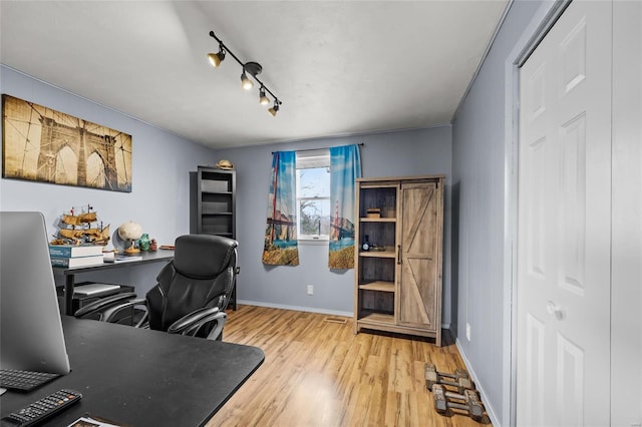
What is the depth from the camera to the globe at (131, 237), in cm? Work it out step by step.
Edges: (130, 221), (130, 255)
True size across the view ≈ 37.1 cm
Size in pixels = 255 - 221 = 34 px
Focal length ≈ 260 px
Depth = focal length · true size / size in pixels = 260 · 37.1 / 34 = 283.7 cm
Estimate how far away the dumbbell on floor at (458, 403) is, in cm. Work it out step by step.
Edges: (433, 398), (484, 407)
True size across the view ≈ 35.9 cm
Size in pixels = √((484 - 433)² + (407 - 398)²) = 52 px
Depth = focal length · true size / size in pixels = 260 · 35.9 / 52 = 179.5 cm
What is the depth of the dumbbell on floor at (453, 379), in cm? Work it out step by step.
Edges: (424, 380), (474, 383)
True size across the view ≈ 39.1 cm
Size in pixels = √((474 - 424)² + (383 - 380)²) = 50 px
Depth = focal length · true size / size in pixels = 260 · 39.1 / 50 = 203.3 cm
